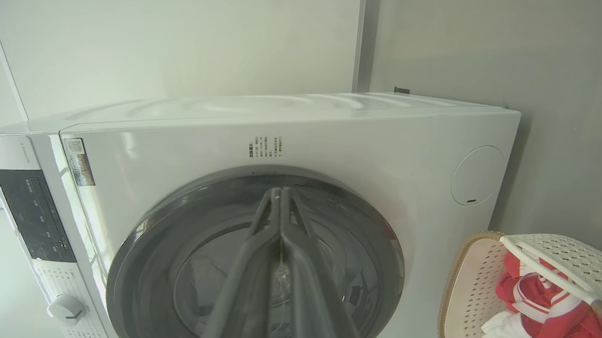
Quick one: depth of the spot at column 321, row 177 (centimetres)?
Close to 39.2 cm.
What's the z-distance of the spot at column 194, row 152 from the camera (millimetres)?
366 mm from the camera.
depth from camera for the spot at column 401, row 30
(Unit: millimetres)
The depth is 845 mm.
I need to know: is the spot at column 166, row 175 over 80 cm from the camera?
no
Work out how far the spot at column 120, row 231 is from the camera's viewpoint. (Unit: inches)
Depth: 14.9 in.
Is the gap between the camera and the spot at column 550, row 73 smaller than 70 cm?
yes
